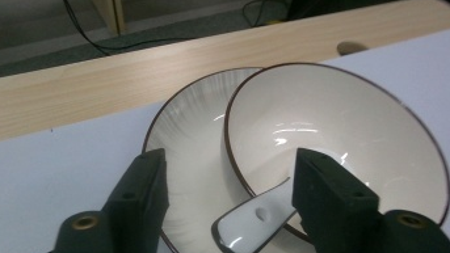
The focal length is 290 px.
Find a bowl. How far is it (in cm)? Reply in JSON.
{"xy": [305, 105], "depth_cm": 18.3}
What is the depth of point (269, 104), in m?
0.174
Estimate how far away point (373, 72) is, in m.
0.295
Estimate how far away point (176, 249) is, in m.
0.147
